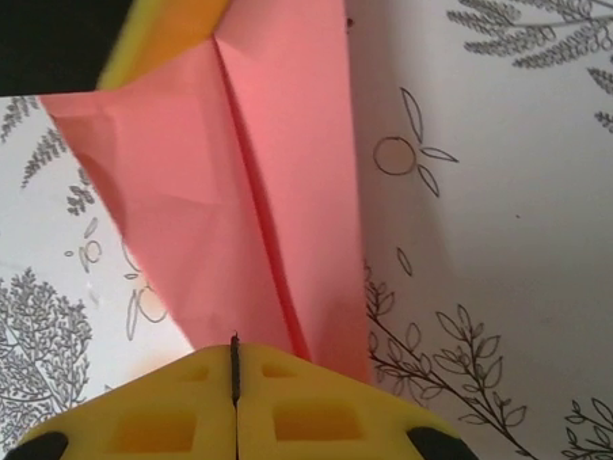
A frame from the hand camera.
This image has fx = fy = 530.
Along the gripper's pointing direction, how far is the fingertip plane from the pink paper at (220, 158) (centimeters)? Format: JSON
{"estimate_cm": 4.7}
